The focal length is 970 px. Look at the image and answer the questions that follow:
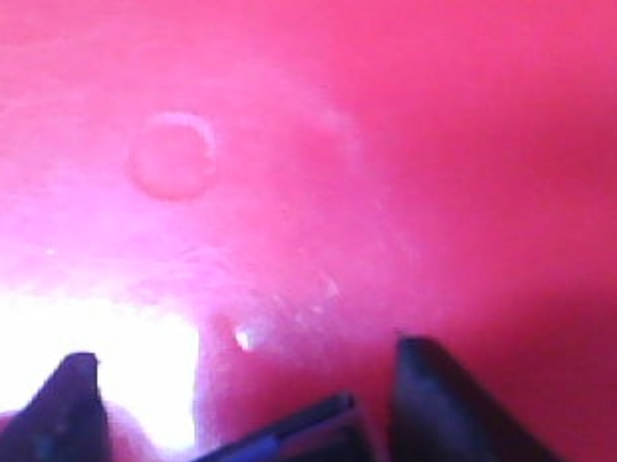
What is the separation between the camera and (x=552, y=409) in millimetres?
159

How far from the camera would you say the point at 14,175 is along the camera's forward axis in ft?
0.546

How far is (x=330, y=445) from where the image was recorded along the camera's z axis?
0.403ft

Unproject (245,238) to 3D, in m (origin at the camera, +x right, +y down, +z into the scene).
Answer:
(-0.011, 0.001, 0.164)

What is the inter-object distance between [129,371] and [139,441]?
11 millimetres

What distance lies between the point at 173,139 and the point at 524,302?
64 mm

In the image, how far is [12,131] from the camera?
6.58 inches

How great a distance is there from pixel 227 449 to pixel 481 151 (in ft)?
0.216

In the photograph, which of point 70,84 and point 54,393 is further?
point 70,84

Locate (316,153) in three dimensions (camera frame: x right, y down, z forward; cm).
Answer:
(0.1, -1.3, 16.4)

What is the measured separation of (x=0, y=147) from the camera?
16.7 cm

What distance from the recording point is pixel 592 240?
0.160m

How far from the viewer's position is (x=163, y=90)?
0.166 metres

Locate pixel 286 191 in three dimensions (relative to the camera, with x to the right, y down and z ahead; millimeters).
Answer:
(-4, -7, 164)

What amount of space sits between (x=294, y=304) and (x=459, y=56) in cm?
4.9

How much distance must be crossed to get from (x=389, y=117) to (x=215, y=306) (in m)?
0.043

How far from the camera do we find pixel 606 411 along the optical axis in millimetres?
159

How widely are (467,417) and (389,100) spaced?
0.079 m

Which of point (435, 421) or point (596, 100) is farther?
point (596, 100)

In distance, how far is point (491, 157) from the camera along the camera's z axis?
16.2 cm
